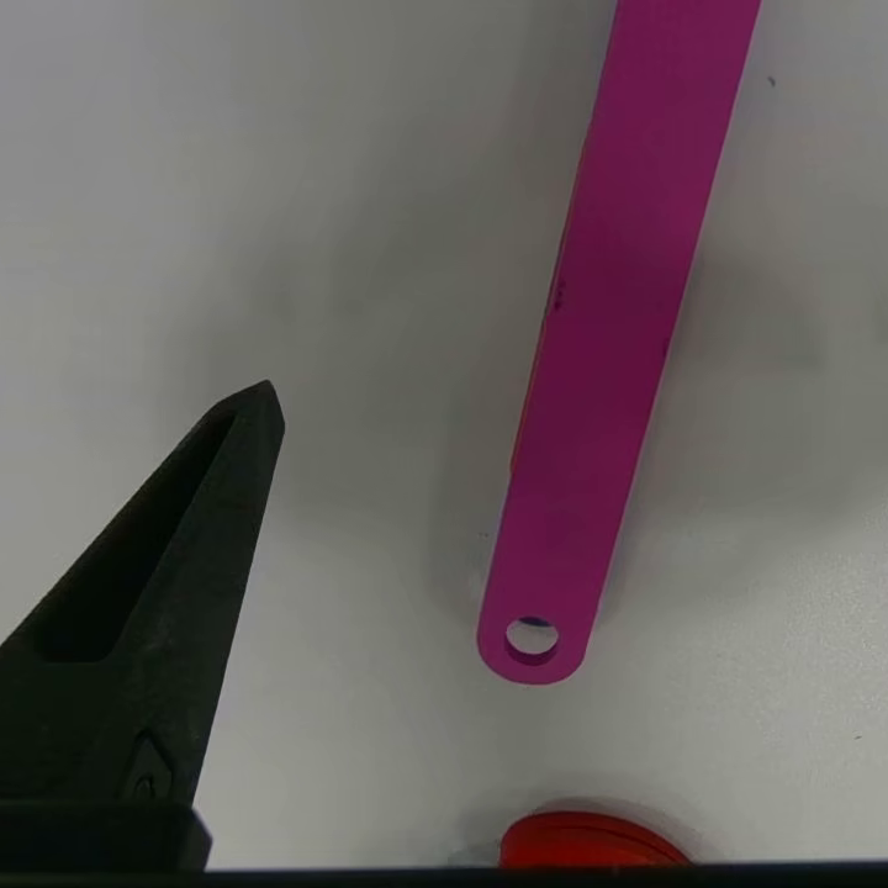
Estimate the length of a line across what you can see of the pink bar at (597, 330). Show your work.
Real span ≈ 2.0 cm
Endpoints: (544, 318), (668, 348)
Apparent span = sqrt((668 - 544)^2 + (348 - 318)^2) = 128 px
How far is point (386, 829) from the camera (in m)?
0.168
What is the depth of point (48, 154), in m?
0.137
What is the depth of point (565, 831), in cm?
16.0
